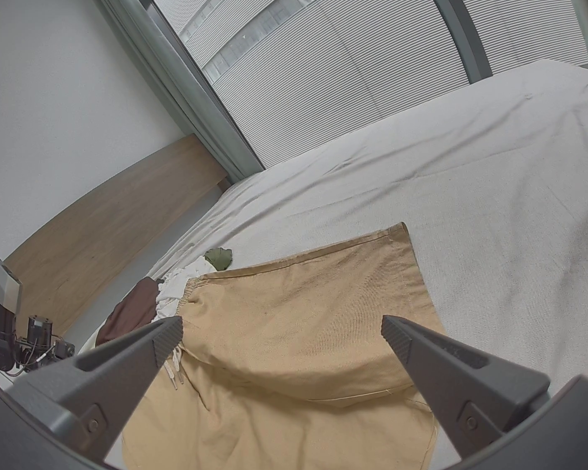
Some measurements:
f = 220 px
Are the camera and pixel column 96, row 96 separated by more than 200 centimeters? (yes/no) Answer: No
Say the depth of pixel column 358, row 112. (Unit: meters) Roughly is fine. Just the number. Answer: 1.01
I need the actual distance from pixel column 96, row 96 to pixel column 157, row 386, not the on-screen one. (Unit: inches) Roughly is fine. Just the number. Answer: 58
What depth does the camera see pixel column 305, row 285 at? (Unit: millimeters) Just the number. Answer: 341
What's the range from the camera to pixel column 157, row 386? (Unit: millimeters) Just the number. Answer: 313
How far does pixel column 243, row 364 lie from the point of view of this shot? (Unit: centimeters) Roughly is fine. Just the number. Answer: 23
